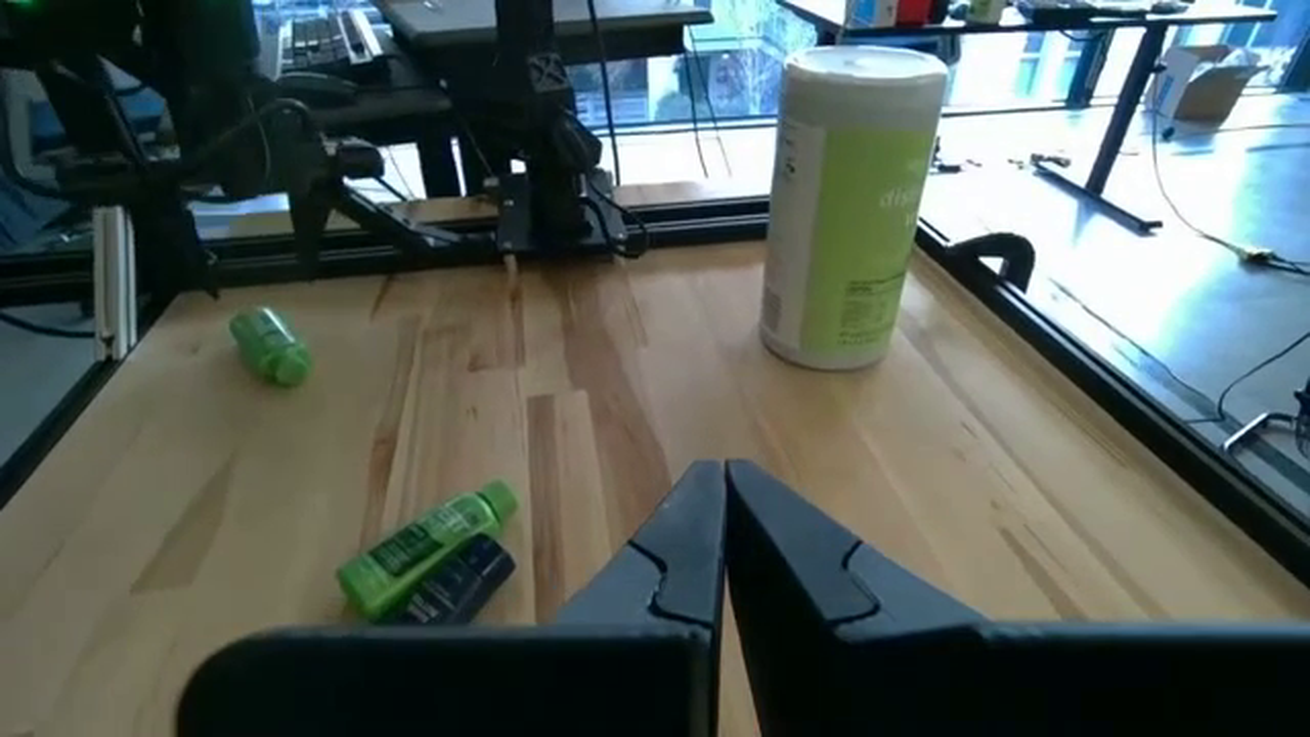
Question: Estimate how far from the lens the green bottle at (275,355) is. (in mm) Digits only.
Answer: 483

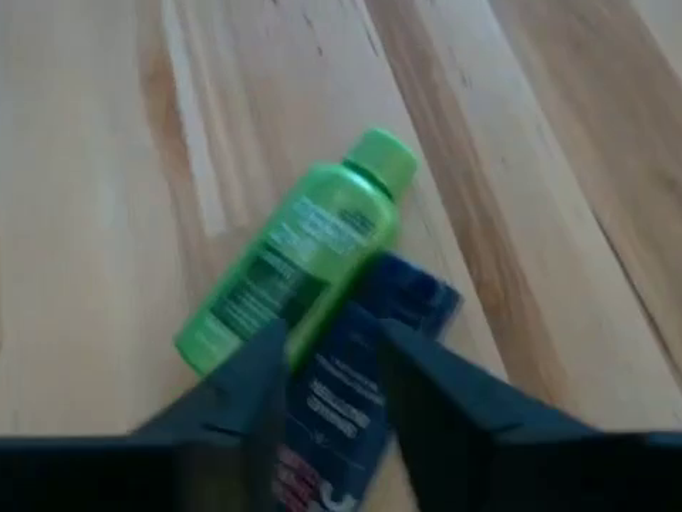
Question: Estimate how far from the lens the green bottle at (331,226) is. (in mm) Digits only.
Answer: 139

